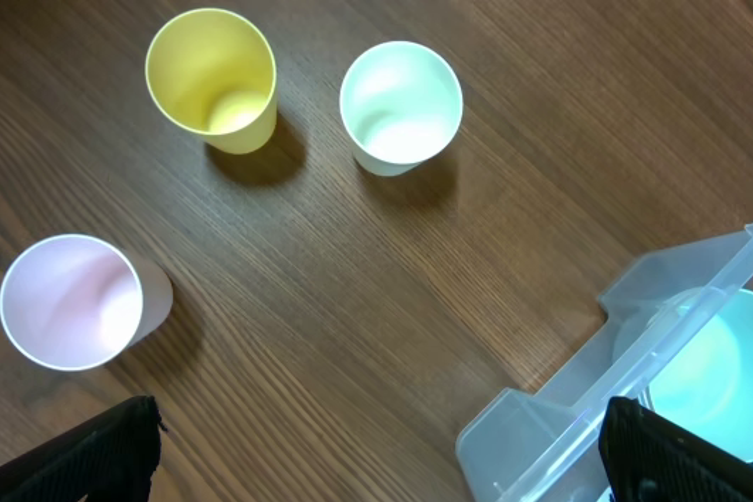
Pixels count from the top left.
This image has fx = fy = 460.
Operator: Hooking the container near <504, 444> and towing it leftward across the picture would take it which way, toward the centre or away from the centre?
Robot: Toward the centre
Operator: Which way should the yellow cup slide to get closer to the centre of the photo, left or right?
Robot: Right
